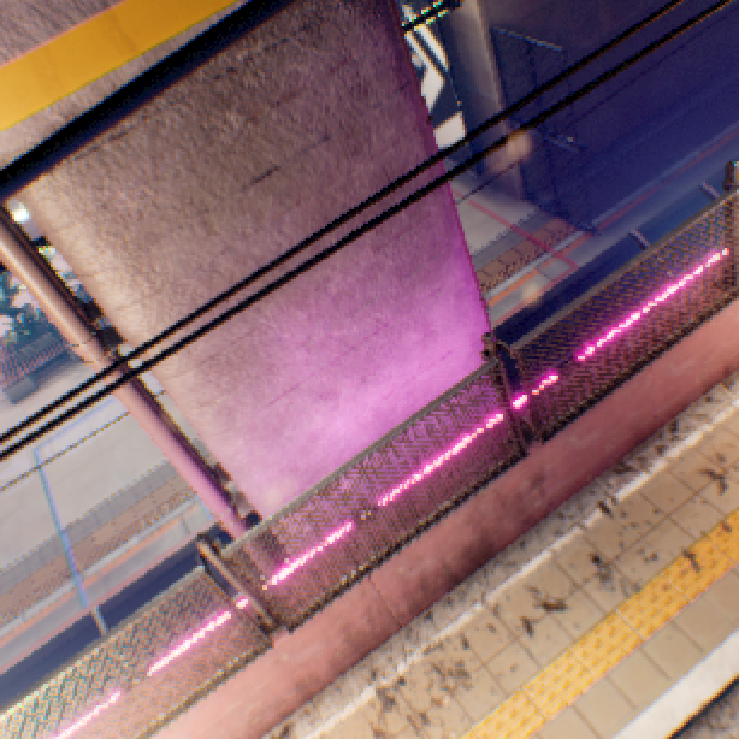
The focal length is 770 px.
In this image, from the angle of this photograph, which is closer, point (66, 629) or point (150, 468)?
point (66, 629)

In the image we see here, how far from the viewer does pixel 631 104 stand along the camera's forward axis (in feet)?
67.6

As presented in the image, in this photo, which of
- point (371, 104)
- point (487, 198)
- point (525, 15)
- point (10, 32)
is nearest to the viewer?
point (10, 32)

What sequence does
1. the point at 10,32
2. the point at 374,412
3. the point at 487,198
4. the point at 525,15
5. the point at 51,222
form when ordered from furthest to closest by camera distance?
the point at 487,198 > the point at 525,15 > the point at 374,412 > the point at 51,222 > the point at 10,32

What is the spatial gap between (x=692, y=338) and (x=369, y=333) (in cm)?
290

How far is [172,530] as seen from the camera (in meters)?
16.7

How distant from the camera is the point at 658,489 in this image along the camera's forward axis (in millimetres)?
7011

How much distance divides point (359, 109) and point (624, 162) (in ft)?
53.4

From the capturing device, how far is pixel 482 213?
20704mm

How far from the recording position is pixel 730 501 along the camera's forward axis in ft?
22.0

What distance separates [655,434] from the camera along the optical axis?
7.36m

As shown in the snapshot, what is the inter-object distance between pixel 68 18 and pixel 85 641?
14648mm

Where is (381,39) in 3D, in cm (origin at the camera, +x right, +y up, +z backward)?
(9, 249, -572)

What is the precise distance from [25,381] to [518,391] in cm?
1348

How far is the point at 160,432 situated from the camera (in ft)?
23.1

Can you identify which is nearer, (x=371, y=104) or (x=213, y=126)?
(x=213, y=126)

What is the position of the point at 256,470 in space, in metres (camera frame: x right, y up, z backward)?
(-1.07, -0.95, -7.37)

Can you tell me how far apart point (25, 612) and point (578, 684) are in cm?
1392

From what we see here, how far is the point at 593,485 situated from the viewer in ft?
23.7

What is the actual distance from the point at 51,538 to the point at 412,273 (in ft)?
45.7

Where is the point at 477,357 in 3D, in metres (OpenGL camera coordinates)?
(1.14, 0.14, -8.10)

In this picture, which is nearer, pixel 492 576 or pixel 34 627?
pixel 492 576

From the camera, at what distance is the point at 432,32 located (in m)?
17.3
